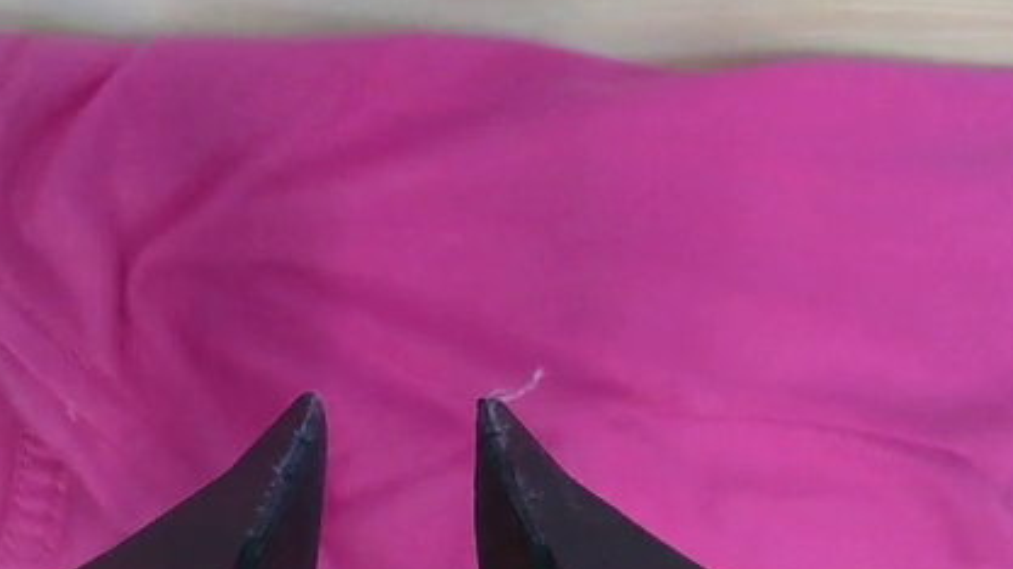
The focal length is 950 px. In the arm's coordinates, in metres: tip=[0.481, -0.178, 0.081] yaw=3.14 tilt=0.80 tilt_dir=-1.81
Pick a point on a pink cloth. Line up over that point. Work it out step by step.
Pink cloth: at (829, 314)
Going straight down, the gripper lands at: (339, 370)
Gap right in the picture ≈ 0.120 m
Gap up in the picture ≈ 0.009 m
Picture right, in the arm's axes = (cos(yaw), sin(yaw)) = (cos(3.14), sin(3.14)) = (-1.000, 0.002)
Picture up, in the arm's axes = (-sin(yaw), cos(yaw)) = (-0.002, -1.000)
Move = gap right × picture right + gap up × picture up = 0.120 × (-1.000, 0.002) + 0.009 × (-0.002, -1.000) = (-0.120, -0.009) m
Target = tip + move = (0.481, -0.178) + (-0.120, -0.009) = (0.361, -0.187) m
Length of the move = √((-0.120)² + (-0.009)²) = 0.120 m
Lined up already (within 0.02 m)? 0.120 ≥ 0.02, so no
